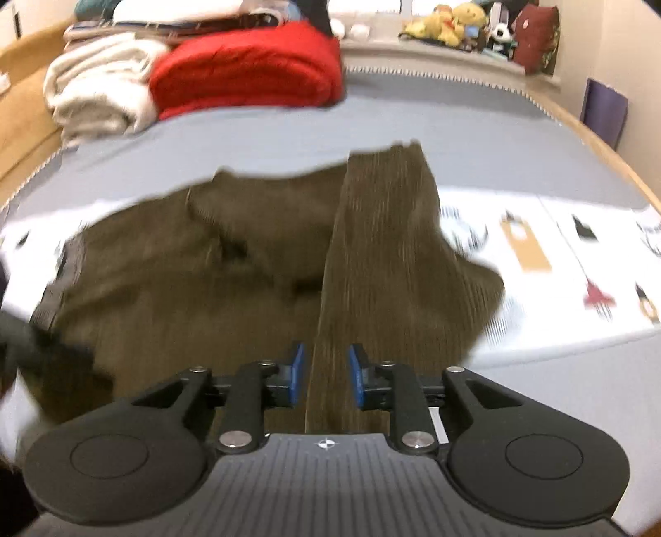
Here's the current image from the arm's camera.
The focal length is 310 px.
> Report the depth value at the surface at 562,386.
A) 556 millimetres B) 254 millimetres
B) 254 millimetres
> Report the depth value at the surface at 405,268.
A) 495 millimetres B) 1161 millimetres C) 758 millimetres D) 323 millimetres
D) 323 millimetres
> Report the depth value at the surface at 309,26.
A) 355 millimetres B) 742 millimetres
B) 742 millimetres
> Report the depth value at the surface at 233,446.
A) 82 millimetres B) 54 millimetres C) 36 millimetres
B) 54 millimetres
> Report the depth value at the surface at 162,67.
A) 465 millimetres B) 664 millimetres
B) 664 millimetres
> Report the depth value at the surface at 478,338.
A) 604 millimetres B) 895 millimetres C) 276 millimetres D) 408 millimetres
C) 276 millimetres
